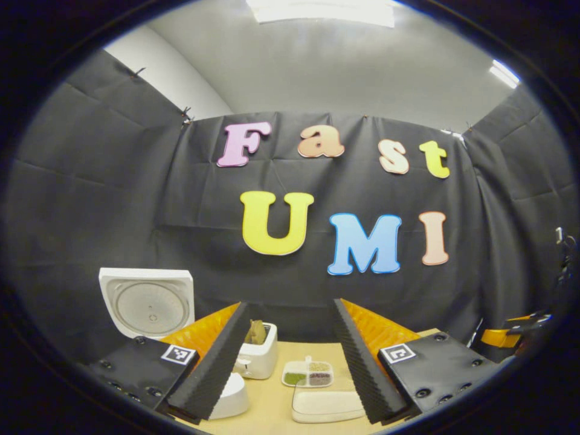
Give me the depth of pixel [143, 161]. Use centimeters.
Approximately 80.0 cm.
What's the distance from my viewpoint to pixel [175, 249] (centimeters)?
About 91.0 cm.
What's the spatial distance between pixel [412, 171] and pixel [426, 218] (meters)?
My estimate is 0.306 m.
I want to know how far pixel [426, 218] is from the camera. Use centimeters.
83.9 cm from the camera.
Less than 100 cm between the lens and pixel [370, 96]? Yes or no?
no
